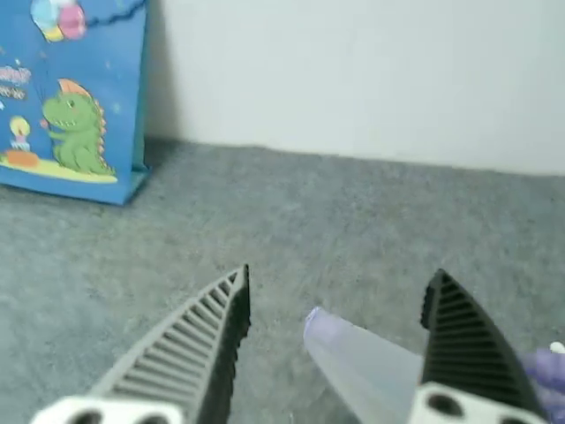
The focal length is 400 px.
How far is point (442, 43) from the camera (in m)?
0.454
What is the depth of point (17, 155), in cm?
46.6
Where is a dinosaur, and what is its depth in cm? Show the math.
Location: (73, 110)
Edges: (65, 79), (84, 172)
Span in the image = sqrt((84 - 65)**2 + (172 - 79)**2) = 95 px
True span ~ 10.5 cm
Distance = focal length * true span / span in the image = 400 * 10.5 / 95 = 44.2 cm
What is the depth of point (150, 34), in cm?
48.5
